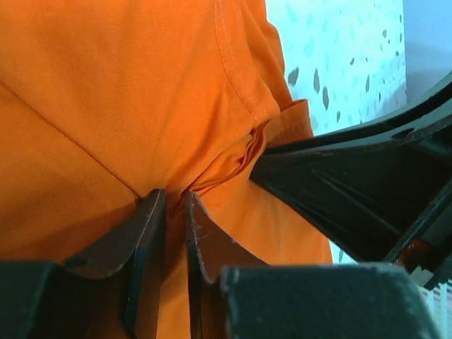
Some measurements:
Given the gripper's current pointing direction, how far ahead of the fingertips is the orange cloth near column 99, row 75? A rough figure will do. About 2 cm.
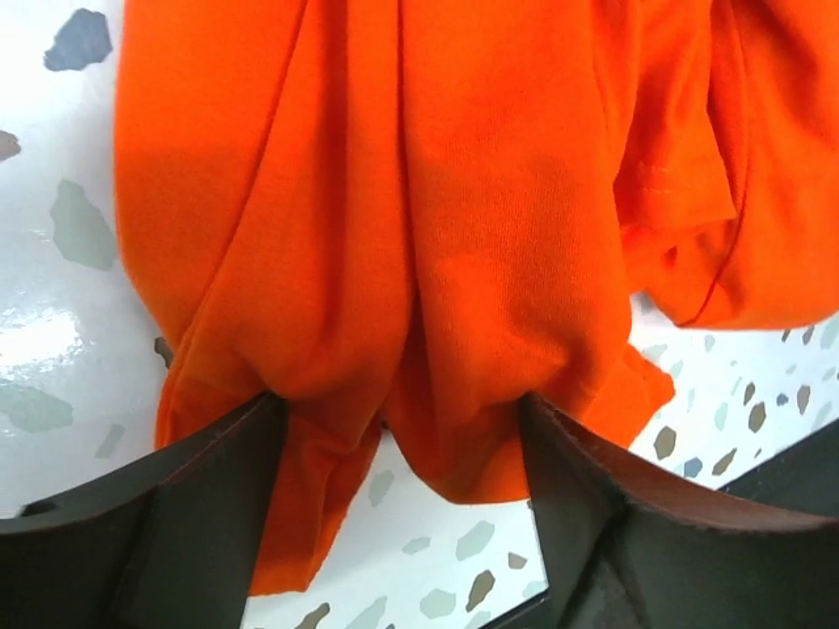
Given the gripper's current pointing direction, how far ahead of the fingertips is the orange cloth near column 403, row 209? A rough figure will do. About 2 cm.
